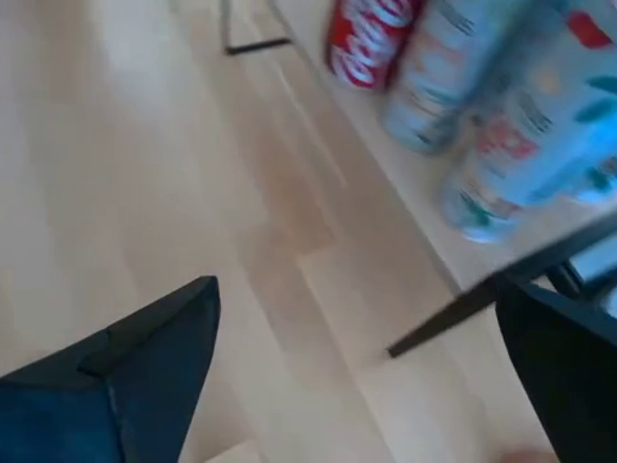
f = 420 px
[request] what correction lines the end effector up with the red Coca-Cola can? horizontal and vertical
In cm, please. Round it. Return JSON. Use signs: + is right and up.
[reply] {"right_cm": 2, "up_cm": 9}
[request] With 10 cm more along my pointing direction, would I still be short of the red Coca-Cola can? Return JSON.
[reply] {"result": true}
